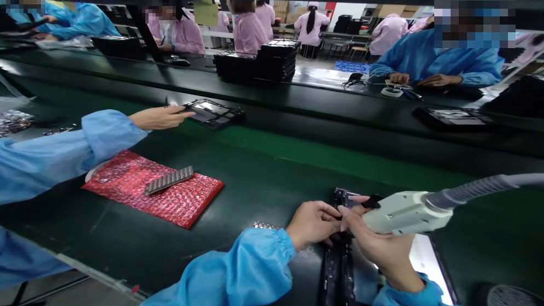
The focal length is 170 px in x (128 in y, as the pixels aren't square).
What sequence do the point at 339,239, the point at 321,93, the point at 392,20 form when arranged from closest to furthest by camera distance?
the point at 339,239 < the point at 321,93 < the point at 392,20

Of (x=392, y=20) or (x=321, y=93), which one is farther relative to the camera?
(x=392, y=20)

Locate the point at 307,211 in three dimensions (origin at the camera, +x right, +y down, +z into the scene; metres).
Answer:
(0.061, 0.131, 0.311)

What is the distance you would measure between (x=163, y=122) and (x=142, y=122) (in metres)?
0.045

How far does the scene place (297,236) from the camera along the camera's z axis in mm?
273

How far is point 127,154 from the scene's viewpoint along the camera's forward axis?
39.9cm

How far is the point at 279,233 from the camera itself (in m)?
0.282

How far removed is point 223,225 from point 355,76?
113.6cm

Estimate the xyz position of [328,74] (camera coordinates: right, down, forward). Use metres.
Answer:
(0.354, -0.650, 0.987)

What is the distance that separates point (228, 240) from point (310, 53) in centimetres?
430.9

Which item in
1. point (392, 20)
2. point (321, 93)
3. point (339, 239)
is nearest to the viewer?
point (339, 239)

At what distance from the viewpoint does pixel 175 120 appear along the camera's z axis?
1.451ft

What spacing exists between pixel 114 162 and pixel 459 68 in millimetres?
1607

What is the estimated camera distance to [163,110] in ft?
1.340

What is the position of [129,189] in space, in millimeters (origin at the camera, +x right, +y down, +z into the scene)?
(-320, 106, 390)

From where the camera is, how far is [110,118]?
34.5 centimetres

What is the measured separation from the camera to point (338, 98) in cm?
92.6

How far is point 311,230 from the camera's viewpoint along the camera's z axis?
0.279m

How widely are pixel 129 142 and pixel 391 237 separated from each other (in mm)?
525

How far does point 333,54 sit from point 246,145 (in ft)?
13.759

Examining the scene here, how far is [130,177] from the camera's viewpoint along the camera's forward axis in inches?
15.83
